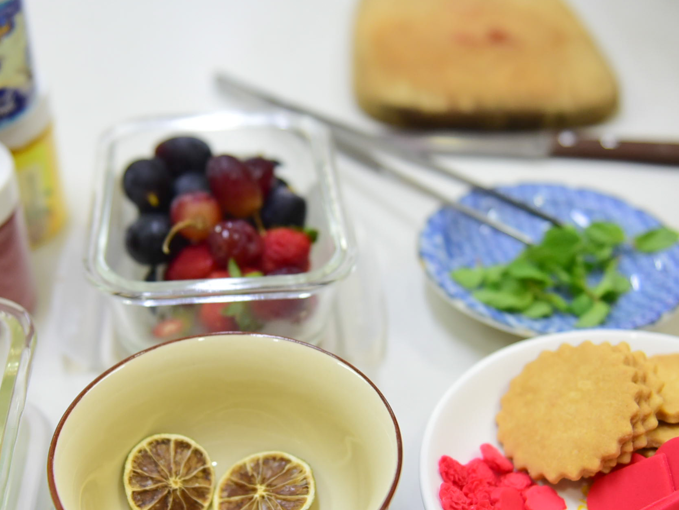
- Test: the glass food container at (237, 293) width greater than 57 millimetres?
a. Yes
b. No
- a. Yes
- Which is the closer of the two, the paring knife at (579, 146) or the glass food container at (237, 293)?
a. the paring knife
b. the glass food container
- b. the glass food container
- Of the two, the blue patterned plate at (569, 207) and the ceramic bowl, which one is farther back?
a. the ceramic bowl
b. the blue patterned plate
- b. the blue patterned plate
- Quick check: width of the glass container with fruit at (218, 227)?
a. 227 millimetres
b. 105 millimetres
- b. 105 millimetres
